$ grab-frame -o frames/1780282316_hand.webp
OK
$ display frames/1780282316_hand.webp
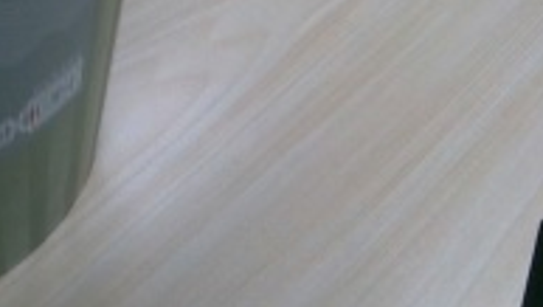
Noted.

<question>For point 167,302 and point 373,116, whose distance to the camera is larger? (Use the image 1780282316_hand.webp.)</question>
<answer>point 373,116</answer>
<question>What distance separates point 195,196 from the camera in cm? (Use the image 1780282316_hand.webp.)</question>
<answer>22.6</answer>
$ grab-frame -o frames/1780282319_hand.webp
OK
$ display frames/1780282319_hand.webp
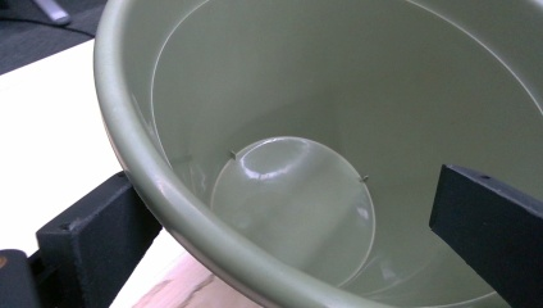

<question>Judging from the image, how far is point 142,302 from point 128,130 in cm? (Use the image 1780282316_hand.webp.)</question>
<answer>7.3</answer>
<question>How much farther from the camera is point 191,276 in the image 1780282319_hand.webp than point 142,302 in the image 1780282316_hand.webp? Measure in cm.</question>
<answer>4.0</answer>
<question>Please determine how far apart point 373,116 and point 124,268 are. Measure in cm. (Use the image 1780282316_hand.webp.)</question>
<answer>12.8</answer>
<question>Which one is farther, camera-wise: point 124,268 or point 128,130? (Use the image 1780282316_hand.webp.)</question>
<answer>point 128,130</answer>
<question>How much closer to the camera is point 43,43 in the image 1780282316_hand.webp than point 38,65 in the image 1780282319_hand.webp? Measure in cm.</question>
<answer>21.5</answer>
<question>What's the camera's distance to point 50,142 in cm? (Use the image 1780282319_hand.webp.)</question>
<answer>28.6</answer>
